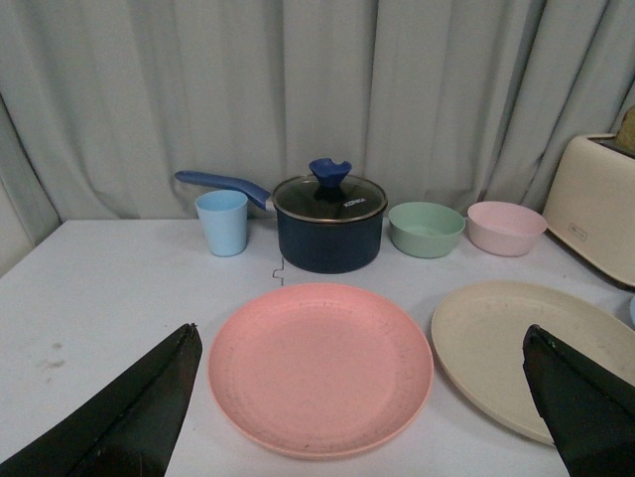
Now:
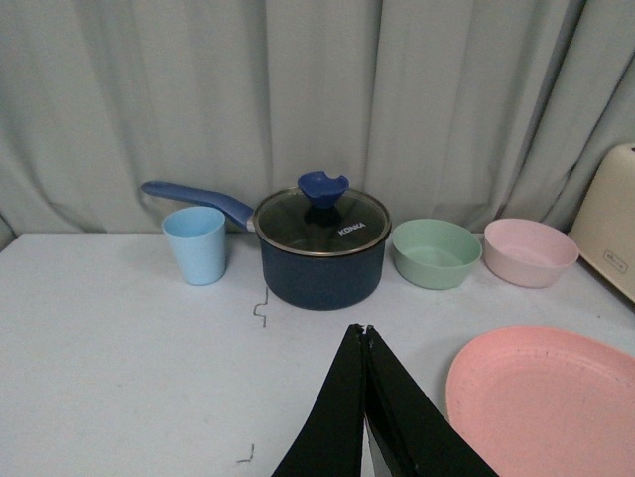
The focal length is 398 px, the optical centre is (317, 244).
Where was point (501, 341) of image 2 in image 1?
[479, 289]
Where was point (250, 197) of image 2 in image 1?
[268, 183]
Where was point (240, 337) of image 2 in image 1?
[262, 293]
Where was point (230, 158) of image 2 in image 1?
[251, 150]
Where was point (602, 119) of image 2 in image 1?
[562, 114]
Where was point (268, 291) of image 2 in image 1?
[283, 260]
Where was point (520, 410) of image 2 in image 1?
[493, 339]
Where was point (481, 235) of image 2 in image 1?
[465, 213]
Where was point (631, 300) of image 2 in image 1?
[593, 265]
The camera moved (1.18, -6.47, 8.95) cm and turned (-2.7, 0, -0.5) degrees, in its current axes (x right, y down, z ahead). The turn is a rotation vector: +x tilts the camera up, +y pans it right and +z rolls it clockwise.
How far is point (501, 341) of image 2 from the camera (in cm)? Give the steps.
In image 1: (479, 289)
Lens distortion: small
Corrected for the turn = (479, 289) rotated by (2.7, 0, 0.5) degrees = (478, 271)
Parallax in y = 271 - 341 = -70 px
Pixels from centre = 271 - 244 = 27 px
Depth = (focal length * move down - pixels from centre * move ahead) / parallax = (398 * (-6.47) - 27 * 8.95) / (-70) = (-2575.06 - 241.65) / (-70) = -2816.71 / (-70) = 40.2 cm
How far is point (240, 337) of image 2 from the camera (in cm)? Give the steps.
In image 1: (262, 293)
Lens distortion: small
Corrected for the turn = (262, 293) rotated by (2.7, 0, 0.5) degrees = (262, 274)
Parallax in y = 274 - 337 = -63 px
Pixels from centre = 274 - 244 = 30 px
Depth = (focal length * move down - pixels from centre * move ahead) / parallax = (398 * (-6.47) - 30 * 8.95) / (-63) = (-2575.06 - 268.5) / (-63) = -2843.56 / (-63) = 45.1 cm
